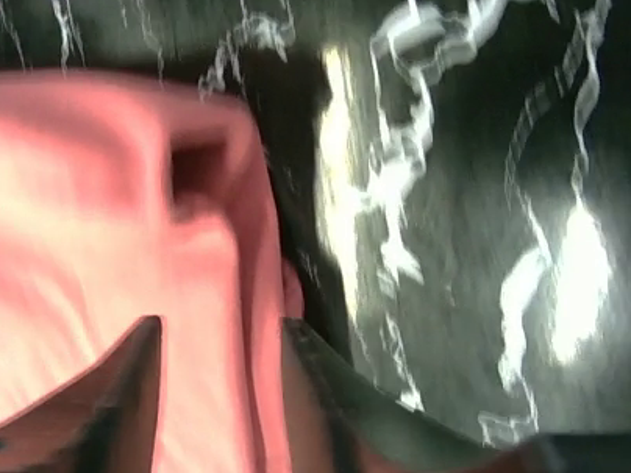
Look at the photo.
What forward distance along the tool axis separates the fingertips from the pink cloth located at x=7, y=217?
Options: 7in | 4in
4in
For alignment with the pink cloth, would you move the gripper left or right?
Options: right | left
left
